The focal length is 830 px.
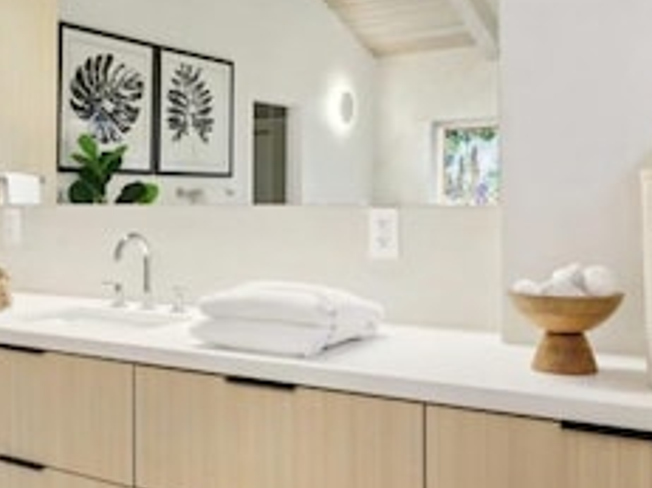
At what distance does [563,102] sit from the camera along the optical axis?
183 centimetres

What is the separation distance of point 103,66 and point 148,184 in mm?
423

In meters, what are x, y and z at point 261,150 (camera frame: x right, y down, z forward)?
(-0.19, -0.27, 2.34)

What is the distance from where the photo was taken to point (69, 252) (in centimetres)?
271

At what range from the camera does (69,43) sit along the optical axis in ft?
8.68

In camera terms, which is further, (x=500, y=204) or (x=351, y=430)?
(x=500, y=204)

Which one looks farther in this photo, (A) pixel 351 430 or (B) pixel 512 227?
(B) pixel 512 227

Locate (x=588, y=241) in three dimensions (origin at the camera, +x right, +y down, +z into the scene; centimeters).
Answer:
(54, -1, 181)

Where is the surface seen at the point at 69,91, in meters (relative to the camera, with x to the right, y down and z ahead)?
(-0.86, -0.50, 2.65)

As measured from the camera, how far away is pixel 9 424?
1.98 metres

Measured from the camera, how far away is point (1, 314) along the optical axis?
2.32 meters

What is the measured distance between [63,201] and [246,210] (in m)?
0.73

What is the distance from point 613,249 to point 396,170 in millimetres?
588

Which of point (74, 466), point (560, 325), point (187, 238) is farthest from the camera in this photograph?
point (187, 238)

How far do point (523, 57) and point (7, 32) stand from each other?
185 centimetres

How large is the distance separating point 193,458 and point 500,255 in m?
0.83

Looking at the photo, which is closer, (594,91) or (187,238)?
(594,91)

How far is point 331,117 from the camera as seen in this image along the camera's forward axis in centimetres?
223

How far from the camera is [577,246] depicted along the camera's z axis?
71.6 inches

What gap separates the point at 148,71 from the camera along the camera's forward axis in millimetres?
2543

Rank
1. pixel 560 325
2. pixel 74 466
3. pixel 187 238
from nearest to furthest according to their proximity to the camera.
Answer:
pixel 560 325
pixel 74 466
pixel 187 238

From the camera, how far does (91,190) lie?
2.65 meters

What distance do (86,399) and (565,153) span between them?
1188 millimetres
